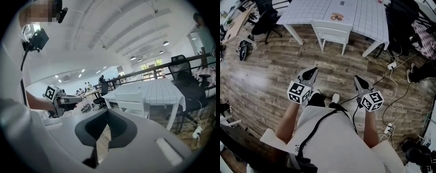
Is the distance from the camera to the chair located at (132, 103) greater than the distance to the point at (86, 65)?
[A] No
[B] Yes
A
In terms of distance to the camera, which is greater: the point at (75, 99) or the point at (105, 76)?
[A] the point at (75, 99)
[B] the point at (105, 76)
B
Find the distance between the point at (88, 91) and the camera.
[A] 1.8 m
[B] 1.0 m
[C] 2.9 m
C
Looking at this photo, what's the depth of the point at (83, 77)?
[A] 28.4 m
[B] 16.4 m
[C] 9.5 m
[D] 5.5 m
D
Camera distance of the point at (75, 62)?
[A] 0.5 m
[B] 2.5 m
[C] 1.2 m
B
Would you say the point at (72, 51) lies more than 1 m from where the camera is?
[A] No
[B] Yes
B
